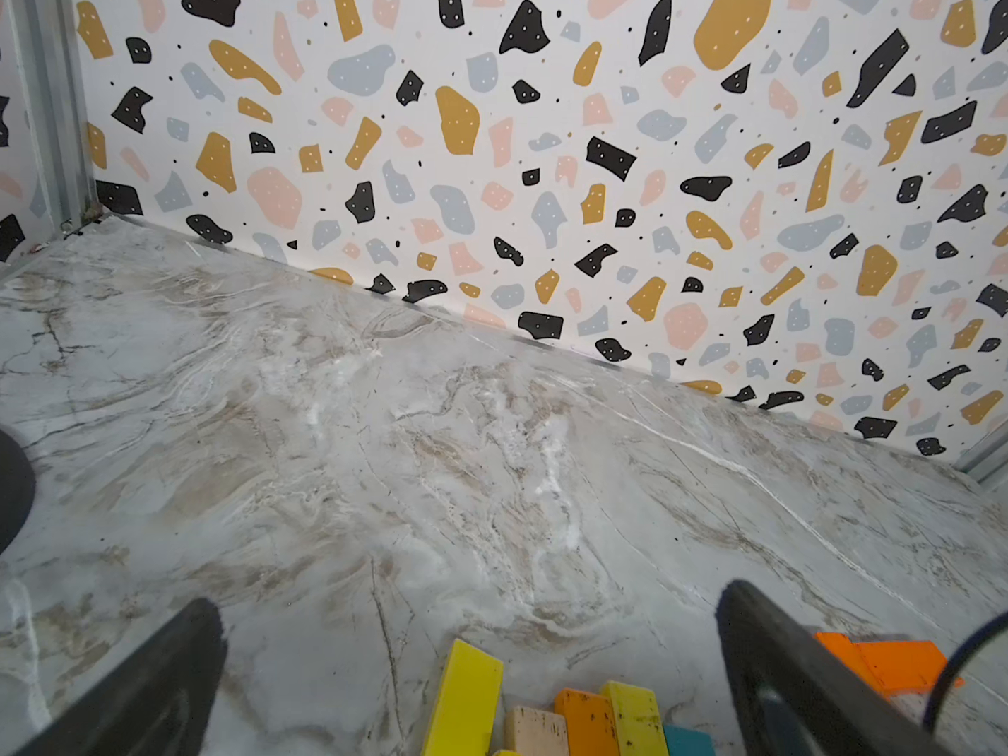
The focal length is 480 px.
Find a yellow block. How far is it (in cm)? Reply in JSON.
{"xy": [467, 695], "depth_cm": 24.5}
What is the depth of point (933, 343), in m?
0.588
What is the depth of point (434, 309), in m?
0.579
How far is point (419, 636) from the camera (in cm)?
27.5
